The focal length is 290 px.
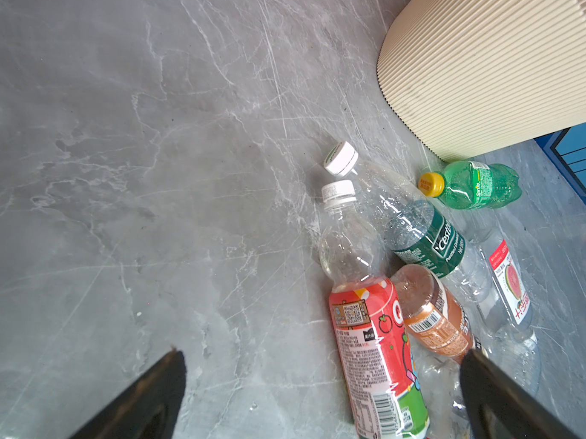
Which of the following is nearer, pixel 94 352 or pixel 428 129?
pixel 94 352

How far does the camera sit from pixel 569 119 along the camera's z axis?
0.271 metres

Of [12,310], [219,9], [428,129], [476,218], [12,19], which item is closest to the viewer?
[12,310]

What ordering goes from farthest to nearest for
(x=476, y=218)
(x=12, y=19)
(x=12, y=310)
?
(x=476, y=218), (x=12, y=19), (x=12, y=310)

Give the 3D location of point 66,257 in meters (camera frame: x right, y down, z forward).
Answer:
(-0.140, 0.021, 0.198)

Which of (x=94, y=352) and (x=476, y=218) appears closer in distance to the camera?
(x=94, y=352)

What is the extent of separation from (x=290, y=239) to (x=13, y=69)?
0.717 ft

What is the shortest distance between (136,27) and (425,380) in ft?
1.377

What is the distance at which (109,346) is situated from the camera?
0.200 metres

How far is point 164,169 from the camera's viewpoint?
0.760ft

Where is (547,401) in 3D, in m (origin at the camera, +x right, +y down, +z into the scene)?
(0.404, 0.270, 0.426)

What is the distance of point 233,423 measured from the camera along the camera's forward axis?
0.223m

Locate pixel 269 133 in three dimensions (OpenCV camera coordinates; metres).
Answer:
(-0.022, -0.079, 0.280)

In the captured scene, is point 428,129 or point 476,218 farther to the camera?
point 476,218

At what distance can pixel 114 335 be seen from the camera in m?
0.202

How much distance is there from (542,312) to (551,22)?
0.462 meters

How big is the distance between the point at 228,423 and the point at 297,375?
6.0 centimetres

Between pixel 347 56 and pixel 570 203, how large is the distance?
70.3 centimetres

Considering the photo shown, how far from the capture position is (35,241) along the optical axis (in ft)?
0.632

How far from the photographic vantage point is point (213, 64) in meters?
0.265

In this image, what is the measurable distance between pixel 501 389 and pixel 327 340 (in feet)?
0.682

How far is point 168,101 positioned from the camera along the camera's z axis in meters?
0.242

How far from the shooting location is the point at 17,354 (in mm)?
182
